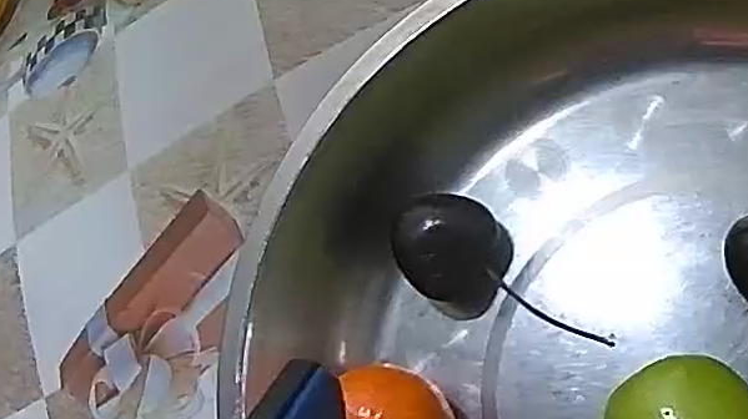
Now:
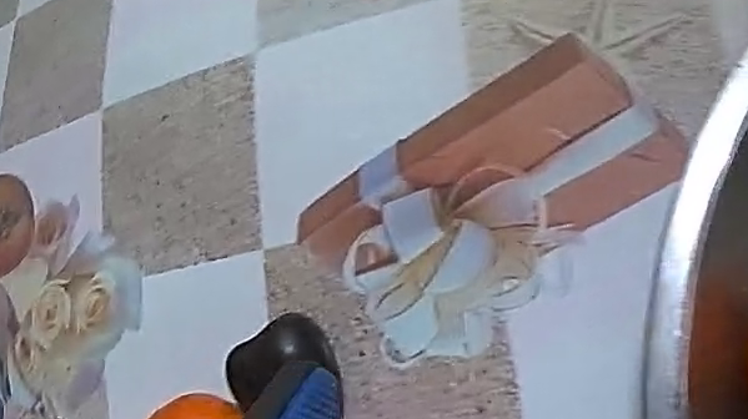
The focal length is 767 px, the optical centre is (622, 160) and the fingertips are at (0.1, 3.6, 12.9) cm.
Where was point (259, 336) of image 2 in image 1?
out of view
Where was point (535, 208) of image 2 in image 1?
[191, 338]
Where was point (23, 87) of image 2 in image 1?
out of view
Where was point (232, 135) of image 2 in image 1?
[12, 312]
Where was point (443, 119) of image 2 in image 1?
[129, 277]
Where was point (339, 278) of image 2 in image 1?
[88, 411]
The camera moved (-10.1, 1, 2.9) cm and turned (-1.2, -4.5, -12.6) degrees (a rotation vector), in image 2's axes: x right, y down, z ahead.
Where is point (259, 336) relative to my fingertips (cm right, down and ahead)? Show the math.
Match in image 1: out of view, so can't triangulate
Depth: about 16.0 cm
Right of the camera: about -8.4 cm
Down from the camera: about 4.1 cm
Offset = (right, down, depth) - fingertips = (-8.4, 4.1, 16.0) - (0.1, 3.6, 12.9) = (-8.5, 0.5, 3.1) cm
Would the fingertips close on that exact spot? no
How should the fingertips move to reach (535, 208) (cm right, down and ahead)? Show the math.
Match in image 1: (191, 338)
Lens distortion: too large to triangulate
Depth: about 18.2 cm
Right of the camera = (x - centre x) * depth / focal length = (535 - 622) * 18.2 / 767 = -2.1 cm
Down from the camera = (y - centre y) * depth / focal length = (208 - 160) * 18.2 / 767 = 1.1 cm
Offset = (right, down, depth) - fingertips = (-2.1, 1.1, 18.2) - (0.1, 3.6, 12.9) = (-2.2, -2.5, 5.3) cm
Would the fingertips close on that exact spot? no
